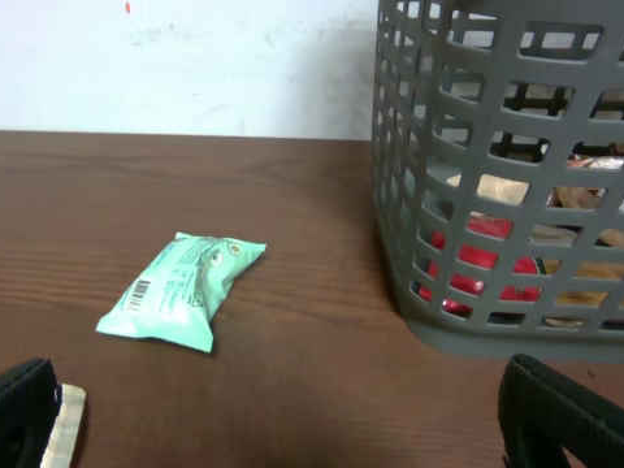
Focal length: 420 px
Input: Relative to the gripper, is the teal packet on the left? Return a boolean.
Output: True
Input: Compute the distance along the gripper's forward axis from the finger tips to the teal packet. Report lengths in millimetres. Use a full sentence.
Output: Along the gripper's pointing direction, the teal packet lies ahead of the fingertips by 168 mm.
